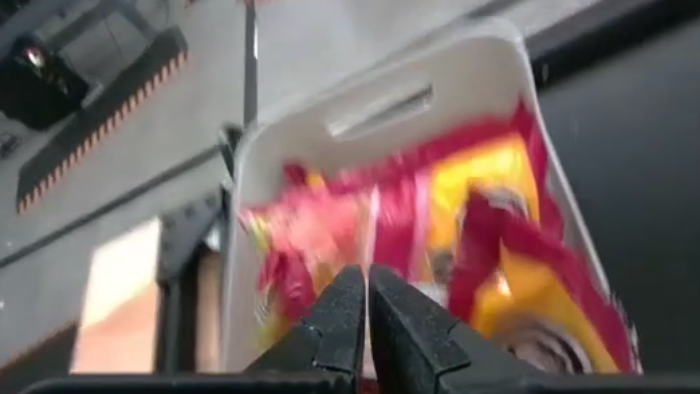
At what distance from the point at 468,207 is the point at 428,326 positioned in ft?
0.24

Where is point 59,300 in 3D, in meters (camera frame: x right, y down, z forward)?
(-1.257, 0.449, 1.787)

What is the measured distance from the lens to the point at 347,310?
0.08 meters

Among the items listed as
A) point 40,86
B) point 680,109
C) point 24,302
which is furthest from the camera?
point 40,86

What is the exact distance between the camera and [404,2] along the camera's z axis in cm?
169.1

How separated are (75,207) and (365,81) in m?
2.35

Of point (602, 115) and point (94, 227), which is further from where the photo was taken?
point (94, 227)

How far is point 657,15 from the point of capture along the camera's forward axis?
0.789 ft

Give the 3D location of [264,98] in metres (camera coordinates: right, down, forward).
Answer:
(-0.358, -0.411, 1.806)

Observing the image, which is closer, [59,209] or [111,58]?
[59,209]

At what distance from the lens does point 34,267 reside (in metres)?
2.01

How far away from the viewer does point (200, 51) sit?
2.27m

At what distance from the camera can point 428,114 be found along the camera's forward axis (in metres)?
0.21

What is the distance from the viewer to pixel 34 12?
2.47m

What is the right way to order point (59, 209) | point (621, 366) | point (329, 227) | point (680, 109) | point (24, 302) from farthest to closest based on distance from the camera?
point (59, 209) > point (24, 302) > point (680, 109) > point (329, 227) > point (621, 366)

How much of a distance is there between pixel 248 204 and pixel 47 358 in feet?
6.37

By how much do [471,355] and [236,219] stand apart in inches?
6.10

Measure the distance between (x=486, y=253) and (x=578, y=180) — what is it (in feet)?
0.36

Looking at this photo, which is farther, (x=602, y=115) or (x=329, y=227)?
(x=602, y=115)

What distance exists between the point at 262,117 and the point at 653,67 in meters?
1.62

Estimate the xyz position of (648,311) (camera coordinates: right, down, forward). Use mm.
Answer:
(121, 47, 181)

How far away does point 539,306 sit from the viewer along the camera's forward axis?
0.14 m

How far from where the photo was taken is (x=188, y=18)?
8.335ft
